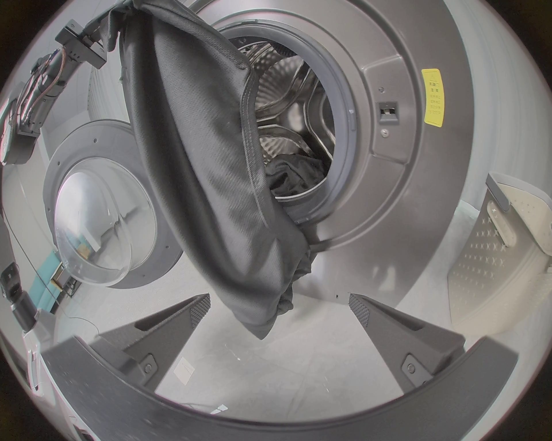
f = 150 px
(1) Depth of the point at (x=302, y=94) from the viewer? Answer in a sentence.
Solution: It's 33.0 cm away.
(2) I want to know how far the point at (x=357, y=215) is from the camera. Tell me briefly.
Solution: Approximately 19.1 cm.
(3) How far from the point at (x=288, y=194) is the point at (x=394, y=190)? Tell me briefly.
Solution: 22.1 cm
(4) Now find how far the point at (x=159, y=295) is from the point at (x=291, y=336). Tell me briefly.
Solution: Around 68.8 cm, point to point.
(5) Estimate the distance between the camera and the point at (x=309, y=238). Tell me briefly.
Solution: 26.3 cm or so.
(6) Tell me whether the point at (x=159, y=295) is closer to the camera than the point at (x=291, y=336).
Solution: Nope.
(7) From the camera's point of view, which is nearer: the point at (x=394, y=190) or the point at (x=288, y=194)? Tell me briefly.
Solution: The point at (x=394, y=190), by the look of it.
